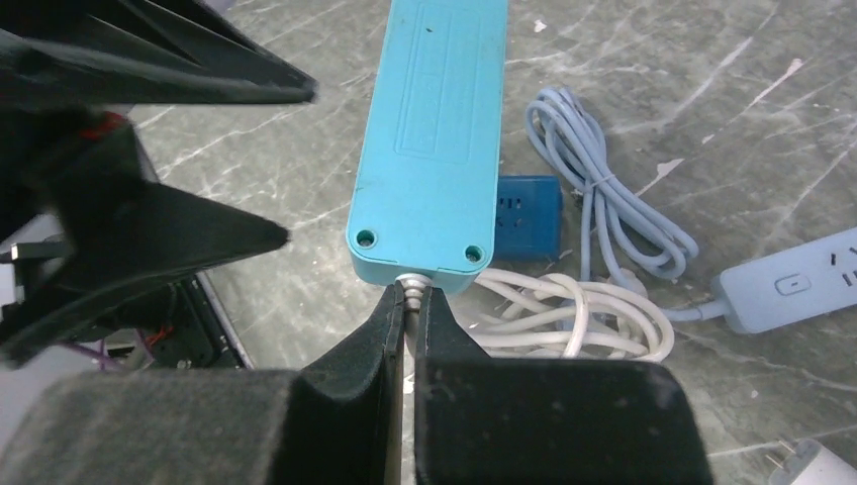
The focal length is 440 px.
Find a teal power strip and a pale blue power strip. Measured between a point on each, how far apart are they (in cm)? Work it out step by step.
Teal power strip: pixel (435, 132), depth ≈ 16.2 cm
Pale blue power strip: pixel (798, 288), depth ≈ 29.1 cm
Difference in the image plane ≈ 25.4 cm
Depth difference = 29.1 - 16.2 = 12.9 cm
Distance = √(difference in the image plane² + depth difference²) = √(25.4² + 12.9²) = 28.5 cm
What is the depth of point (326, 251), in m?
0.444
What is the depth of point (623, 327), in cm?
29.2
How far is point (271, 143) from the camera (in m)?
0.492
